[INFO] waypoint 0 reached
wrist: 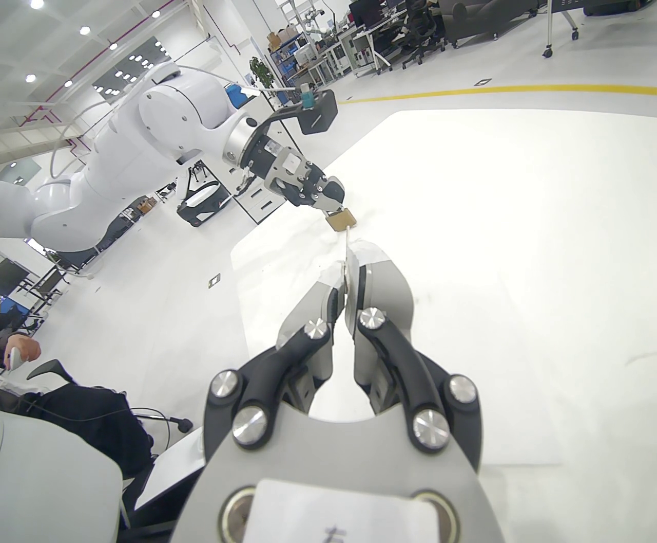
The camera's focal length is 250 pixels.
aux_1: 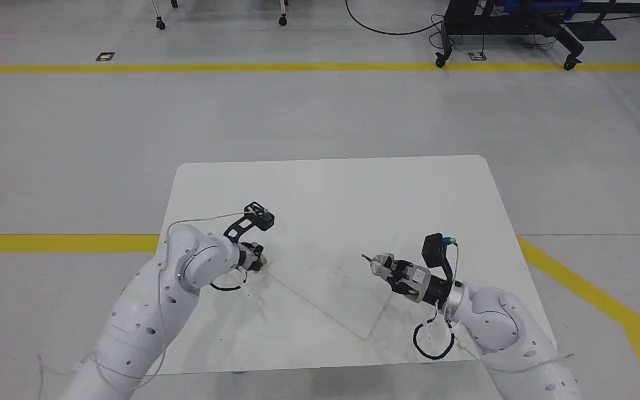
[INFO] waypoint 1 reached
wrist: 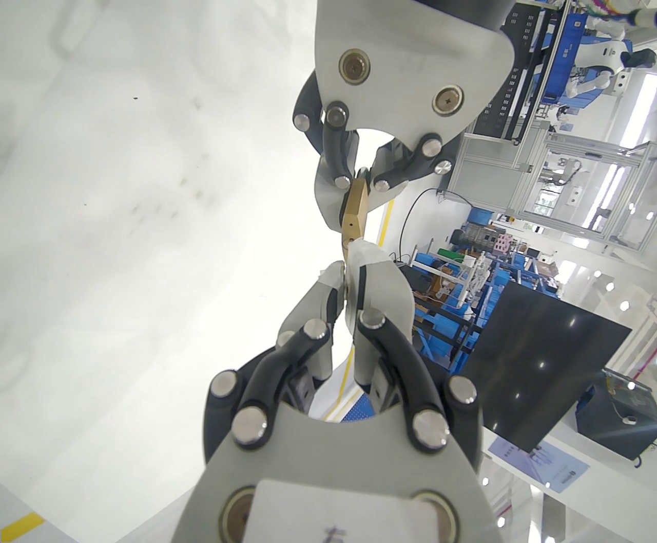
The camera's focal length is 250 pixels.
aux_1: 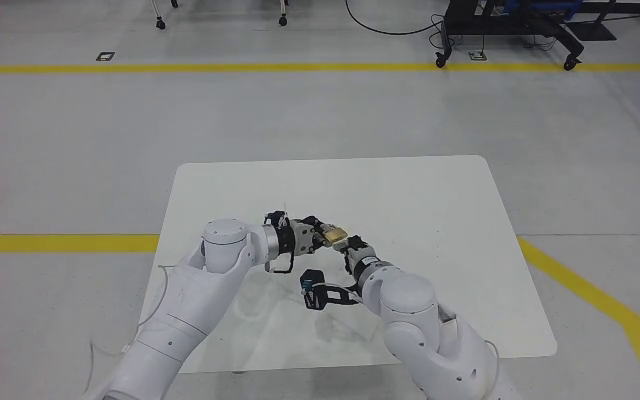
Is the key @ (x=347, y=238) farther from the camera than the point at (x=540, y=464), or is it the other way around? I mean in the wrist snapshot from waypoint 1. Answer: the point at (x=540, y=464)
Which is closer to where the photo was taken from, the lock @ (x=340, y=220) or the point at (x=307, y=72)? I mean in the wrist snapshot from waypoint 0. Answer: the lock @ (x=340, y=220)
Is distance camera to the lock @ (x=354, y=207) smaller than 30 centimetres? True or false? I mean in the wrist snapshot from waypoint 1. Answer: true
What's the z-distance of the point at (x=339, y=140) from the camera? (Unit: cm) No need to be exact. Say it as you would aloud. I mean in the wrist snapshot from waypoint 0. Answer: three hundred eight centimetres
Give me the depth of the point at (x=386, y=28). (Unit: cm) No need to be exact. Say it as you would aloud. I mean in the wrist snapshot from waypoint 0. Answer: four hundred fourteen centimetres
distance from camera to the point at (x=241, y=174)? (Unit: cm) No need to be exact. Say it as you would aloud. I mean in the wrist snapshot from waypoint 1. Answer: twenty-five centimetres
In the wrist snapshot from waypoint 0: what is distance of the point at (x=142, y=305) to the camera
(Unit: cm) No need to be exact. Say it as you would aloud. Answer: two hundred seventy-nine centimetres
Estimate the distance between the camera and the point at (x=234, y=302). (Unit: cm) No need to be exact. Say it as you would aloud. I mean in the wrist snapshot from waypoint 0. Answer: two hundred three centimetres
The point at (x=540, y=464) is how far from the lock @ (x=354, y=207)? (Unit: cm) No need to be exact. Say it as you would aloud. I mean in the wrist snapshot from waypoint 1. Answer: three hundred eighty-three centimetres
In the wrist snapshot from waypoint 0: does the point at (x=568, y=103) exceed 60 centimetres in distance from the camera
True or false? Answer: true
